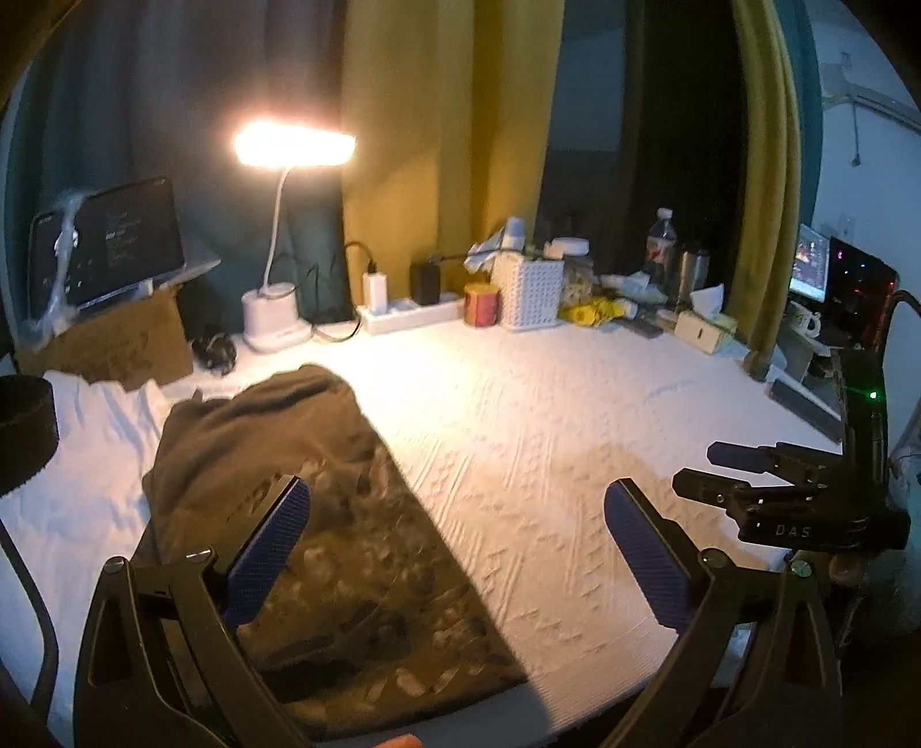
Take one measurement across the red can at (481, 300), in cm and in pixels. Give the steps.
True size: about 7.7 cm
Opposite edges: (481, 281), (481, 327)
Apparent size = 327 - 281 = 46 px
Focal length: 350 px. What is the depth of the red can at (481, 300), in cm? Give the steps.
Depth = focal length * true size / apparent size = 350 * 7.7 / 46 = 58.6 cm
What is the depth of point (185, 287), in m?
0.418
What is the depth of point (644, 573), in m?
0.077
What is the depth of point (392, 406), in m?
0.379
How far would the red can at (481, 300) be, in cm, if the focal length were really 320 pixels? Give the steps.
Depth = focal length * true size / apparent size = 320 * 7.7 / 46 = 53.6 cm
